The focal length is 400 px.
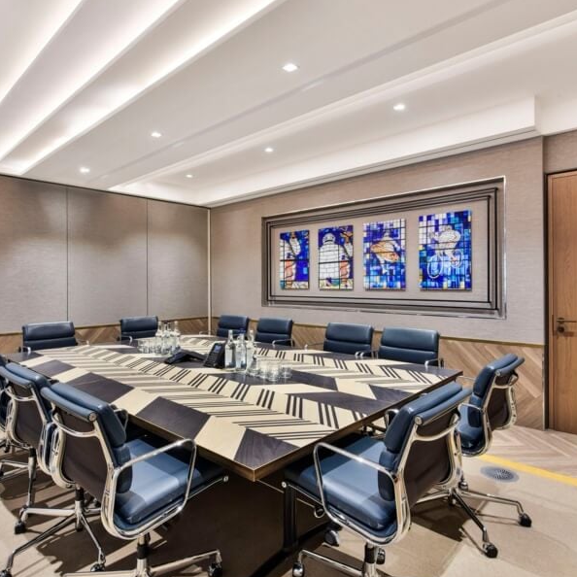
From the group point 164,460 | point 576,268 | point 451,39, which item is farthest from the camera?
point 576,268

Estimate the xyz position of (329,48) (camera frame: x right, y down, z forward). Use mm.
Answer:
(255, -1487, 2490)

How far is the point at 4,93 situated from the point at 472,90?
4.19 metres

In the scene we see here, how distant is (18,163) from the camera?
5096 millimetres

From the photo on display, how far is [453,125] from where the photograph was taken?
4.11m

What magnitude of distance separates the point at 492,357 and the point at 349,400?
2.54 meters

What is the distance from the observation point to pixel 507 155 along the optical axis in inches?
159

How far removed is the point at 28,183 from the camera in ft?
17.1

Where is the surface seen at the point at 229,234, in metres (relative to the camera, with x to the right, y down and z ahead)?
(-1.00, -0.92, 6.89)

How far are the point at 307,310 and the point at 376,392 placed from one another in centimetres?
340

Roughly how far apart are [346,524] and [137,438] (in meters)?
1.37

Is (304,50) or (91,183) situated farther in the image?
(91,183)

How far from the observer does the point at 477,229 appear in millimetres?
4267

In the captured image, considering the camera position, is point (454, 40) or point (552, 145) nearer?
point (454, 40)

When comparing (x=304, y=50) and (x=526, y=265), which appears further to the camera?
(x=526, y=265)

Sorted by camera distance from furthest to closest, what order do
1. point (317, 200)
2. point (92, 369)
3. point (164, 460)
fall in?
point (317, 200), point (92, 369), point (164, 460)

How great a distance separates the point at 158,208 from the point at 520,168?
5.06 metres

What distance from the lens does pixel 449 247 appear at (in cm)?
447

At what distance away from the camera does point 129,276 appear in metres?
6.16

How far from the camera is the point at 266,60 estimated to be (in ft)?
8.59

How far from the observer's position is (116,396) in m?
2.35

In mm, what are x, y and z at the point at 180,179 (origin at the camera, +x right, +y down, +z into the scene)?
(-1716, -1730, 6373)

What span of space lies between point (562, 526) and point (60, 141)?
5.48 metres
